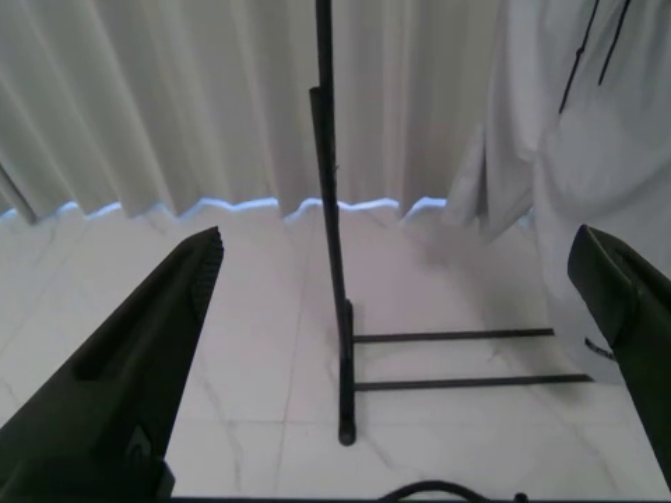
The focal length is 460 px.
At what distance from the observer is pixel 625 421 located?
1.04 metres

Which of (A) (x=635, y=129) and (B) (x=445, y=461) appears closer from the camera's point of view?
(A) (x=635, y=129)

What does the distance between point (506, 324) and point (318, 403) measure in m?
0.57

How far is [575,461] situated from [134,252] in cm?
142.7

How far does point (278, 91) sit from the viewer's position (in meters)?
1.36

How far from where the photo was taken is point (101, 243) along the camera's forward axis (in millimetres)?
1609

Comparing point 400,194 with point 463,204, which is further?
point 400,194

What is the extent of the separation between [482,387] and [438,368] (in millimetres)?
122

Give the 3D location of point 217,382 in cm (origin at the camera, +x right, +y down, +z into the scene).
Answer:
(-30.4, 34.1, 119.5)

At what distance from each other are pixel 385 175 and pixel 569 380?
34.22 inches

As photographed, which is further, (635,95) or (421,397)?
(421,397)

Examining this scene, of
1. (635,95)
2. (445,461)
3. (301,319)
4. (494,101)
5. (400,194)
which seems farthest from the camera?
(400,194)

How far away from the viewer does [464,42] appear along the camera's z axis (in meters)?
1.24

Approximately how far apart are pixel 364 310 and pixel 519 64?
2.660ft

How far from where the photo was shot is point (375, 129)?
145.4 centimetres

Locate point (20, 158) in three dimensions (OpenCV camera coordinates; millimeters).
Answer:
(-1035, -307, 1537)

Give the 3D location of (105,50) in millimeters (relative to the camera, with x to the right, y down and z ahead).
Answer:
(-633, -556, 1281)

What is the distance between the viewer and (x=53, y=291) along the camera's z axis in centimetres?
145.4

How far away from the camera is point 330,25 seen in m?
0.61

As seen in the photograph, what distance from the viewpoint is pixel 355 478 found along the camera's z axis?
99.9 cm

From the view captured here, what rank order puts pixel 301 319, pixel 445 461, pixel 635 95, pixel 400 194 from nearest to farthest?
pixel 635 95
pixel 445 461
pixel 301 319
pixel 400 194

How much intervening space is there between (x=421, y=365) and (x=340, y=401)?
241mm

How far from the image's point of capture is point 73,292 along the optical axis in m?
1.45
